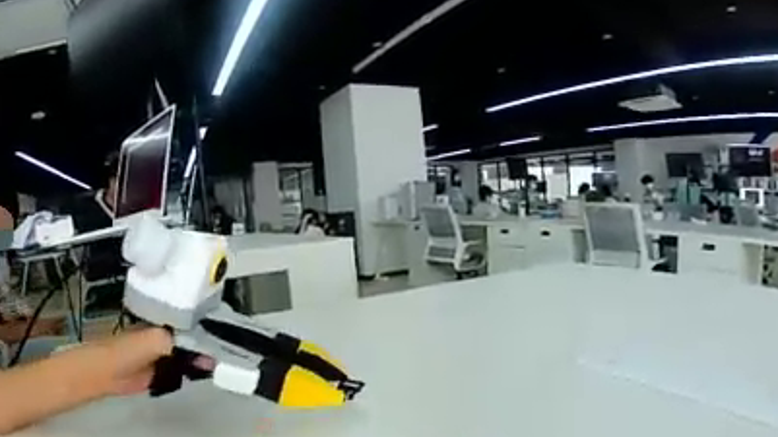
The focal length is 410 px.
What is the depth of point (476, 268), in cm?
355.8
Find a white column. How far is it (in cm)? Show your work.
Pixel: (369, 121)
Endpoints: (327, 182), (426, 174)
Apparent span = √((426 − 327)² + (182 − 174)²) = 99 px
True span ≈ 140.1 cm
Distance from the camera = focal length × true span ÷ apparent span = 410 × 140.1 ÷ 99 = 580.2 cm
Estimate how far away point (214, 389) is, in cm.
38.9
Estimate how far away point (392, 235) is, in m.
5.34
